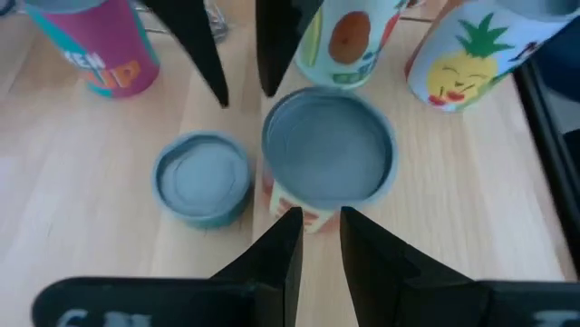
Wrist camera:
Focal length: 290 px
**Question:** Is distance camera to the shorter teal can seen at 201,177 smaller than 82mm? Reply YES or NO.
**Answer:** NO.

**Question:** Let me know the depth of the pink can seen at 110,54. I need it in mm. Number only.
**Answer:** 208

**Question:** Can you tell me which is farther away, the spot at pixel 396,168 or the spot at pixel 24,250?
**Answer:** spot at pixel 24,250

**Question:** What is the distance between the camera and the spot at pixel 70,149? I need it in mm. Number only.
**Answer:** 227

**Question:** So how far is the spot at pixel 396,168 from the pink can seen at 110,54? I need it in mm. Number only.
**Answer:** 209

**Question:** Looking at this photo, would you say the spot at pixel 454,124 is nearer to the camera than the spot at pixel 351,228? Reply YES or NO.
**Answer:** NO.

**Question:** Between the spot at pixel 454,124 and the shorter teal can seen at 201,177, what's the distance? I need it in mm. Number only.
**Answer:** 190

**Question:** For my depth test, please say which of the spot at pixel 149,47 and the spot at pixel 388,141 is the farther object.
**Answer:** spot at pixel 149,47

